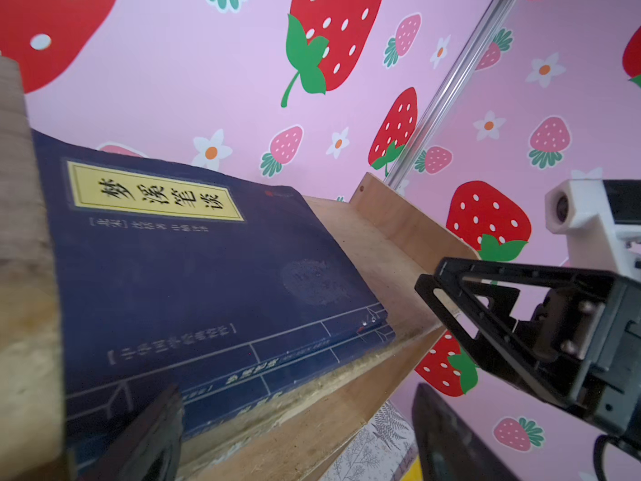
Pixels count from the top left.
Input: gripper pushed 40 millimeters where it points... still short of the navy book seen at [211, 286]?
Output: Yes.
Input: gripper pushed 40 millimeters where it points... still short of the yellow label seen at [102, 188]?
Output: Yes.
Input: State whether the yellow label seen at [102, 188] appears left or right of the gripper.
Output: Left.
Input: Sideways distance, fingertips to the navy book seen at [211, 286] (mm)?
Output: Left 40 millimeters.
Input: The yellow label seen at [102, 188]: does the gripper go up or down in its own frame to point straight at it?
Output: Up.
